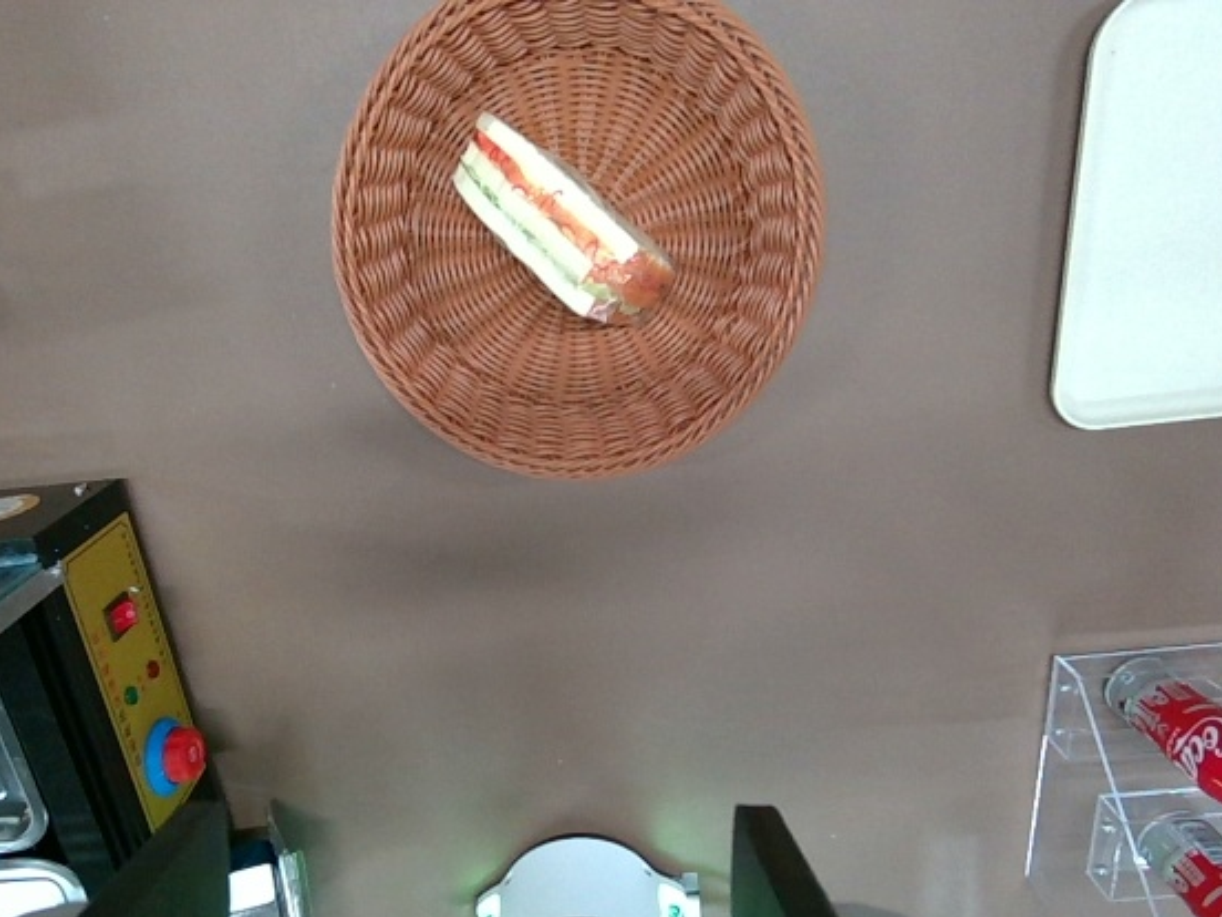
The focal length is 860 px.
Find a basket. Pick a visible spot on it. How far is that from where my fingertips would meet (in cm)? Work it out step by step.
Where the fingertips would meet: pixel (486, 818), depth ≈ 16.3 cm
Basket: pixel (415, 333), depth ≈ 56.8 cm
Ahead = object depth - fingertip depth = 56.8 - 16.3 = 40.5 cm
Right of the fingertips ≈ -7.8 cm
Down from the fingertips ≈ -19.1 cm
Straight-line distance = sqrt(ahead^2 + right^2 + down^2) = sqrt(40.5^2 + (-7.8)^2 + (-19.1)^2) = 45.5 cm
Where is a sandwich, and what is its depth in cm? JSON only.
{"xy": [563, 222], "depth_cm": 46.1}
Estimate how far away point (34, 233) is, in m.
0.574
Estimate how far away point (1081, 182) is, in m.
0.541
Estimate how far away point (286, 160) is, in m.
0.553
